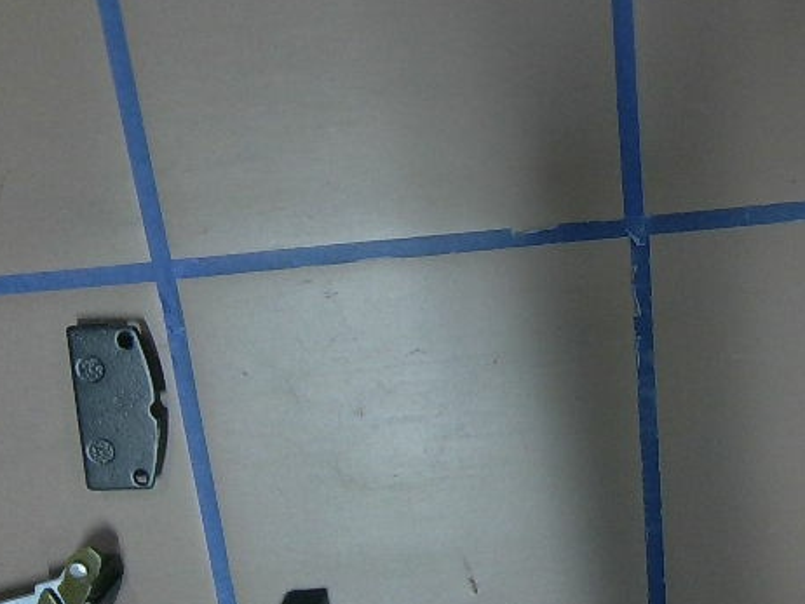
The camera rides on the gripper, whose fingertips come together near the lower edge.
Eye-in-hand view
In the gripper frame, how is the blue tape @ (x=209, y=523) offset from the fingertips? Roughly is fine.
Left by 18 cm / down by 9 cm / forward by 27 cm
